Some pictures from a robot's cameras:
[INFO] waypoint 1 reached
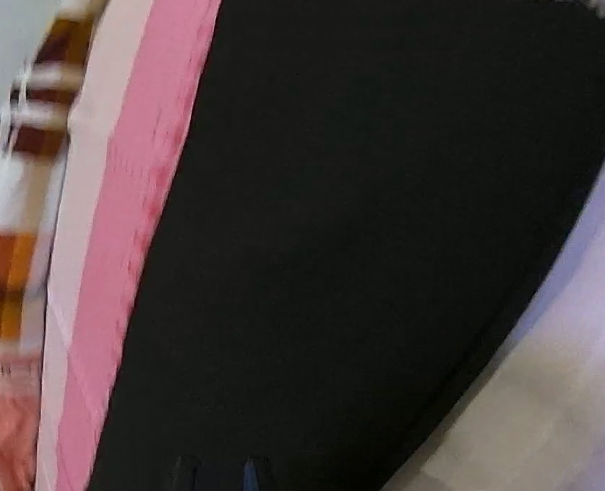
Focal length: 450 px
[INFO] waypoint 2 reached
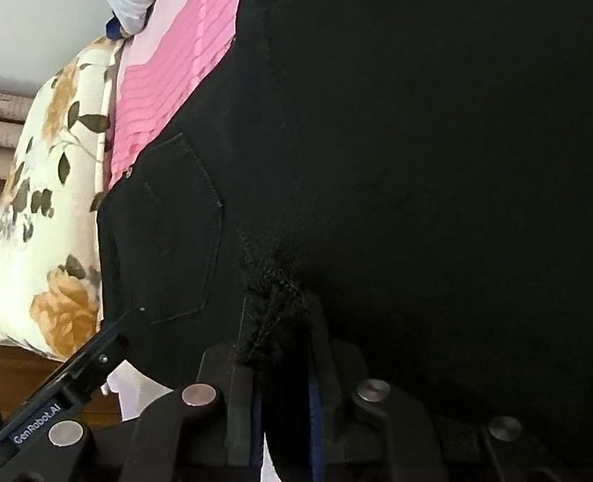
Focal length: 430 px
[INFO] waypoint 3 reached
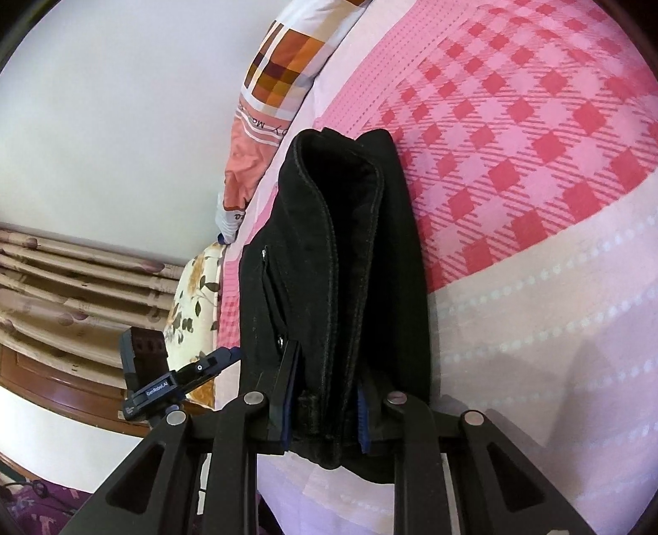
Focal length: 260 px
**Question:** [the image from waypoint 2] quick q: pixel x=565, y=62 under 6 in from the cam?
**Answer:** Yes

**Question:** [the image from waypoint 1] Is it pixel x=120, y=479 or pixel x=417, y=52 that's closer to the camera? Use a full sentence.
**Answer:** Comparing pixel x=120, y=479 and pixel x=417, y=52, the smaller distance from the camera belongs to pixel x=417, y=52.

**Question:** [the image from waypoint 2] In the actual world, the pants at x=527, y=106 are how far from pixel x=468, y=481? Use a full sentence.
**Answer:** The pants at x=527, y=106 and pixel x=468, y=481 are 3.3 in apart.

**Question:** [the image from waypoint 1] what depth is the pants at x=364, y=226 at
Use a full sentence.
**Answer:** The estimated depth of the pants at x=364, y=226 from the camera is 5.9 in.

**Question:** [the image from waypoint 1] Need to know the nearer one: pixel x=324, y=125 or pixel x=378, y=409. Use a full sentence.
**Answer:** Of pixel x=324, y=125 and pixel x=378, y=409, the shallower in depth is pixel x=378, y=409.

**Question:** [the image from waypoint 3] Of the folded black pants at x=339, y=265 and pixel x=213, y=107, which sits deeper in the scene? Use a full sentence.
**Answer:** As for the folded black pants at x=339, y=265 and pixel x=213, y=107, the farther away is pixel x=213, y=107.

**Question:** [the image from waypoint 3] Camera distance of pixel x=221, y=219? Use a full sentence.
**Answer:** Pixel x=221, y=219 has a depth from the camera of 31.3 in.

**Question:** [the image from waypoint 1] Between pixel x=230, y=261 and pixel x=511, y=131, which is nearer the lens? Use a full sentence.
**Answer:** Between pixel x=511, y=131 and pixel x=230, y=261, the one more in the foreground is pixel x=511, y=131.

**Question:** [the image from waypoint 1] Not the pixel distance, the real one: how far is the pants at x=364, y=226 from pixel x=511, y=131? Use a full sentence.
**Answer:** The estimated distance from pixel x=511, y=131 to the pants at x=364, y=226 is 2.3 in.

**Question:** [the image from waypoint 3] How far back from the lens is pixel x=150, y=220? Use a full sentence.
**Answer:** Judging by eye, pixel x=150, y=220 is 37.5 in from the camera.

